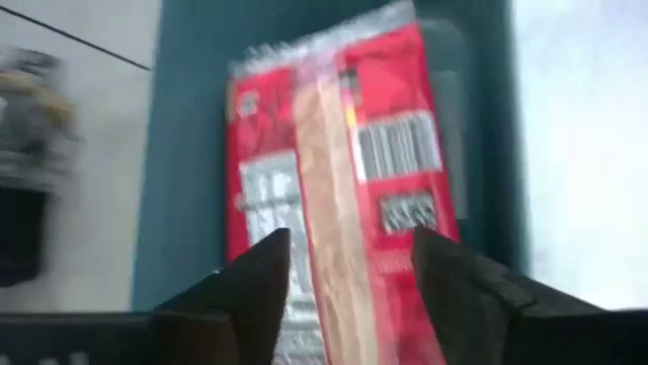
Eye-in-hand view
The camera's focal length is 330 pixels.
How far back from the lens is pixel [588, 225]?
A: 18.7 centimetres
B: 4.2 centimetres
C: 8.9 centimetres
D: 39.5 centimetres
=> A
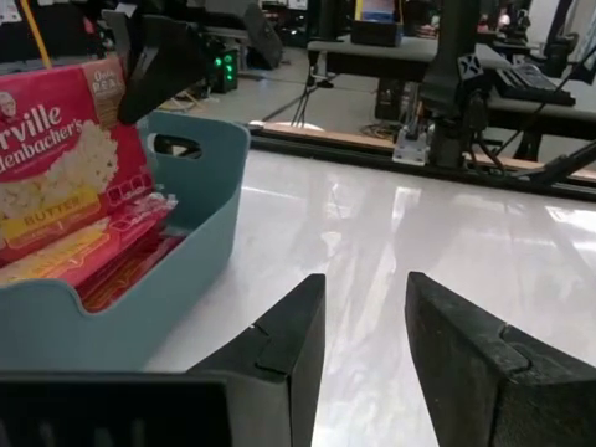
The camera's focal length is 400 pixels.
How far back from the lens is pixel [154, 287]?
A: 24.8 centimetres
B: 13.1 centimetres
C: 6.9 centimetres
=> A
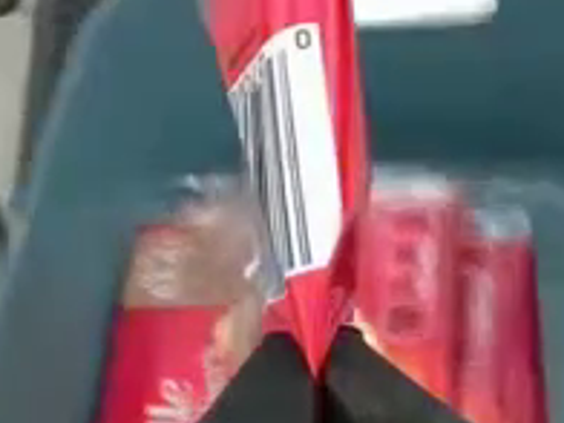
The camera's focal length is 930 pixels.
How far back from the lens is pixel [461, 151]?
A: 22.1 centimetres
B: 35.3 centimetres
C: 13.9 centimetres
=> B
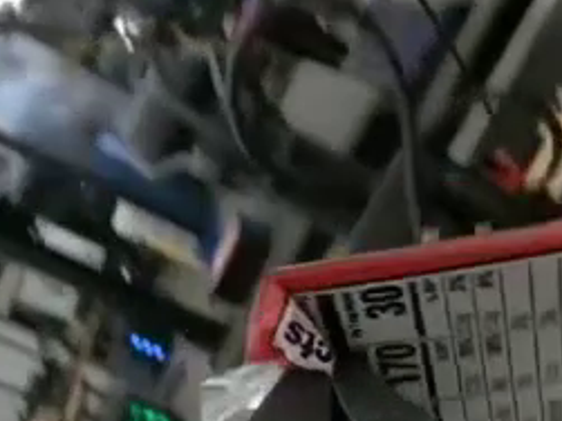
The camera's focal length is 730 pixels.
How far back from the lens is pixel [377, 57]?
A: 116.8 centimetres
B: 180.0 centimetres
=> A
